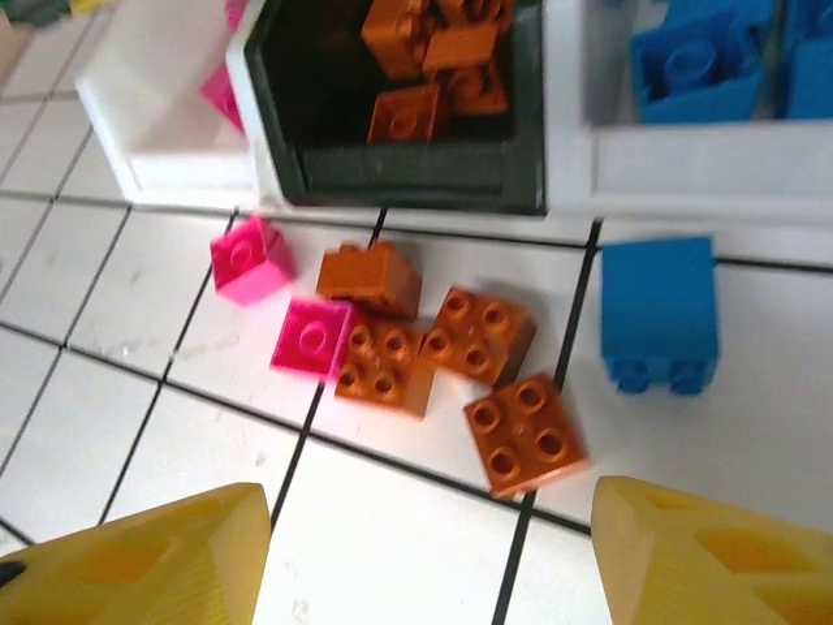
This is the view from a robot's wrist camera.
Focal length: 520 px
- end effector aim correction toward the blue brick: 3 inches to the right, 0 inches up
